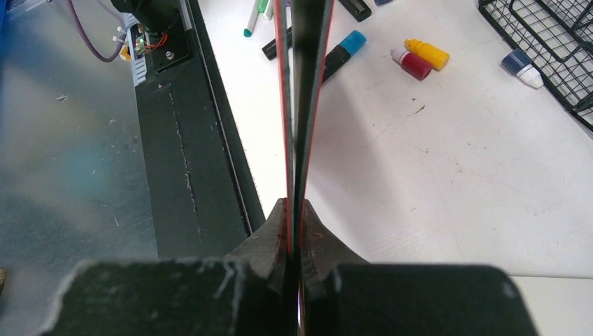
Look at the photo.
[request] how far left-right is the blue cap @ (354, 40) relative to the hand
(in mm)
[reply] 81 mm right
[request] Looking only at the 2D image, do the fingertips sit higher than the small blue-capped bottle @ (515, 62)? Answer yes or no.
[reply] no
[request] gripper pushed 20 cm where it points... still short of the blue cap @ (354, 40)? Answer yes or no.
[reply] yes
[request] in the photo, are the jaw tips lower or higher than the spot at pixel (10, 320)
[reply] higher
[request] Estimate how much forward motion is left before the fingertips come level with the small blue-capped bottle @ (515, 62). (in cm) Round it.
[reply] roughly 24 cm
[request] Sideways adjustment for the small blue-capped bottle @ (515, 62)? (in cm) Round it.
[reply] 26 cm right
